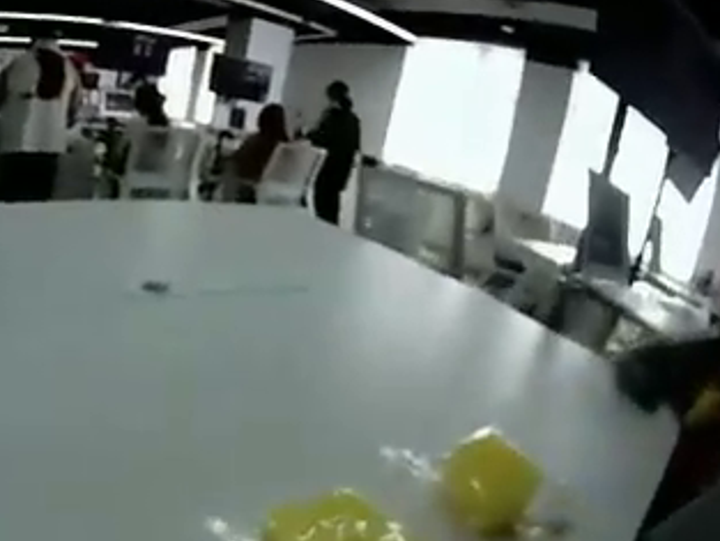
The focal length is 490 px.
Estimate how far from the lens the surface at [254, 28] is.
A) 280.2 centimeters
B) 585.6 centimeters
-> B
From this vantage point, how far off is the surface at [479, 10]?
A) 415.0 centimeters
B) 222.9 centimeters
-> A
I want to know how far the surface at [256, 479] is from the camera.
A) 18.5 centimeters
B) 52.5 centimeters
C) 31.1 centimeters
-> C
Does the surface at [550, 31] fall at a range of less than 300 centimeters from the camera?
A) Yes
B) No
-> B
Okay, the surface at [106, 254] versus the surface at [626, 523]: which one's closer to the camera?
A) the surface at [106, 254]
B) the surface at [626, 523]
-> B
